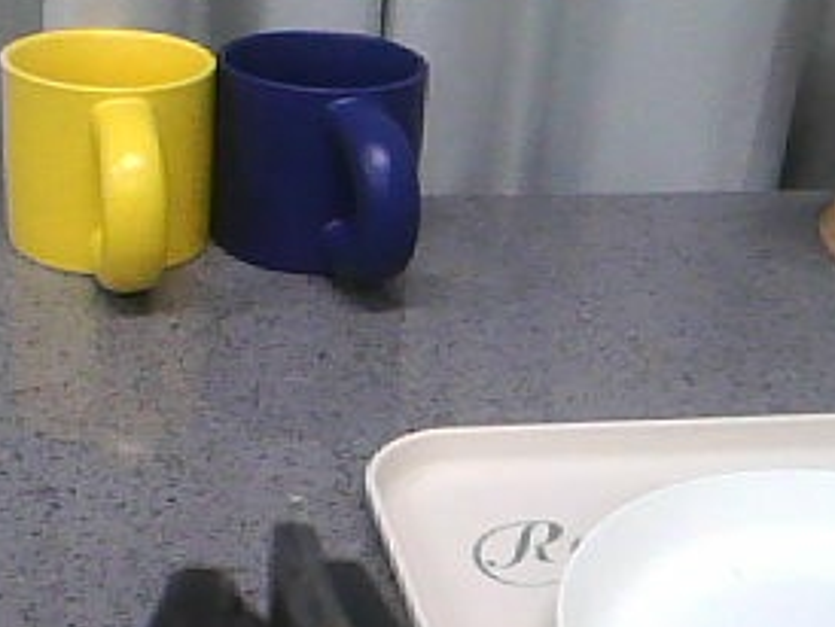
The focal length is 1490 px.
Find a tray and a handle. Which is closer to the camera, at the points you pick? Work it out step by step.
Tray: at (486, 512), depth ≈ 46.7 cm
Handle: at (132, 208), depth ≈ 56.4 cm
Depths: 46.7 < 56.4
Closer: tray
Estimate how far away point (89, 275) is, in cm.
62.0
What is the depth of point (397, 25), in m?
0.67
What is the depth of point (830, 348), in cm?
58.7
